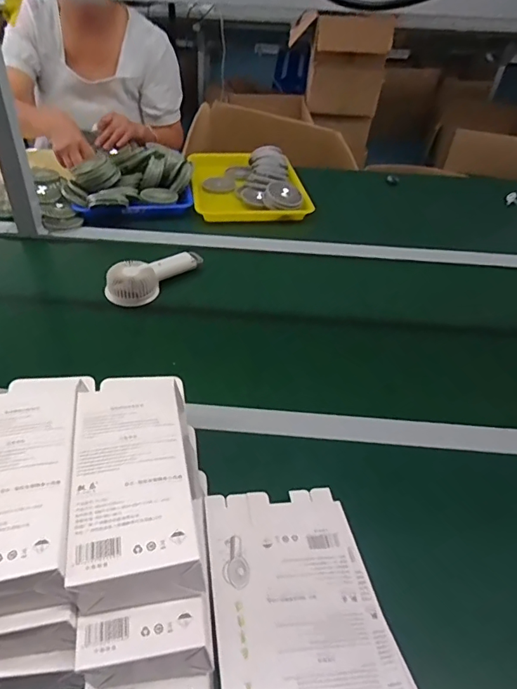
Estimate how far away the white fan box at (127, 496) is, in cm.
40.4
